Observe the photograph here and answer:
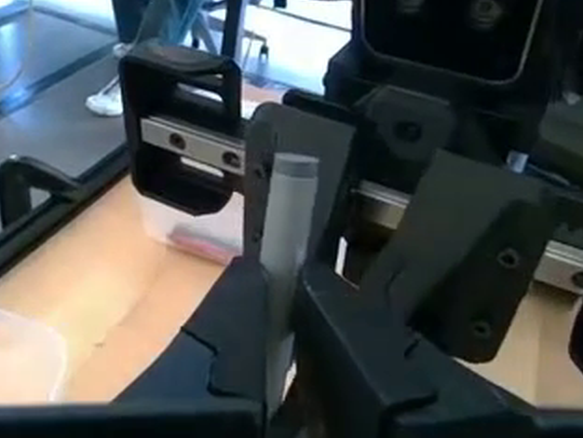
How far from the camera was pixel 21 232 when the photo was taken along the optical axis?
18.55 inches

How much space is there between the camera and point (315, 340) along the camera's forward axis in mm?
83

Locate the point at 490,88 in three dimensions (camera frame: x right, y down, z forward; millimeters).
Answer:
(53, -35, 167)

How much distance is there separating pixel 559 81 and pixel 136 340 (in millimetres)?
341

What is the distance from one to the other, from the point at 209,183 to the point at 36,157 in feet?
6.87

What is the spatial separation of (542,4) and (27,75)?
2.76 meters

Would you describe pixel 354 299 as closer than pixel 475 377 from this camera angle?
No

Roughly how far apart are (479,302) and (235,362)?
99 mm

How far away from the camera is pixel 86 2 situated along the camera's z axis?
3.21m

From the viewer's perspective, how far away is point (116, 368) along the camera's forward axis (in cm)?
40.3

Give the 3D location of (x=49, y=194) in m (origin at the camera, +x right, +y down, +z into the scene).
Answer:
(-0.211, -0.021, 0.507)

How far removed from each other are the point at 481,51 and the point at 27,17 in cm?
331.7

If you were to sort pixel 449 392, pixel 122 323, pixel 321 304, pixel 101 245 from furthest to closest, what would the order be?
pixel 101 245, pixel 122 323, pixel 321 304, pixel 449 392

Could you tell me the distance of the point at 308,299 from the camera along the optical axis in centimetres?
9.0

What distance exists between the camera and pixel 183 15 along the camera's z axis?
7.856 ft

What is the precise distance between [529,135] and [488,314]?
0.168ft

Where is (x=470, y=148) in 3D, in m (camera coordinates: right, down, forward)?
(0.049, -0.020, 0.171)

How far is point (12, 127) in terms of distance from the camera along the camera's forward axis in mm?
2203

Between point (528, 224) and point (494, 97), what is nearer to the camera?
point (528, 224)

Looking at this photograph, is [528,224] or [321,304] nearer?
[321,304]

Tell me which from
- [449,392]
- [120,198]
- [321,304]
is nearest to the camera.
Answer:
[449,392]

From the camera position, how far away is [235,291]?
9.1 cm

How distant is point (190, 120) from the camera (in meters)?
0.20
